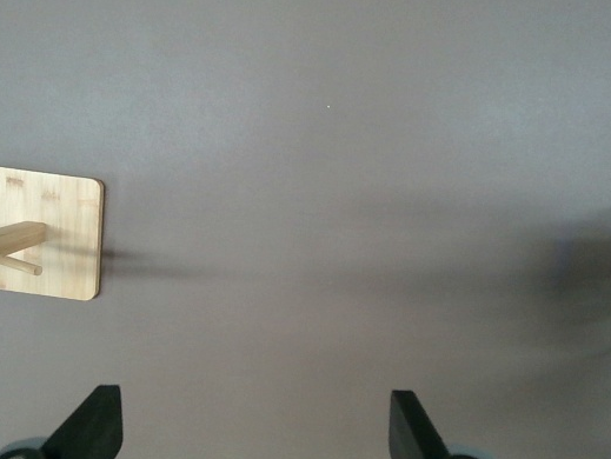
viewer distance to the spot at pixel [157, 353] ... 0.606 m.
3D dist the spot at pixel [292, 225] to the spot at pixel [191, 346] ... 0.214 m.
range to the spot at pixel [214, 73] ... 0.553 m.
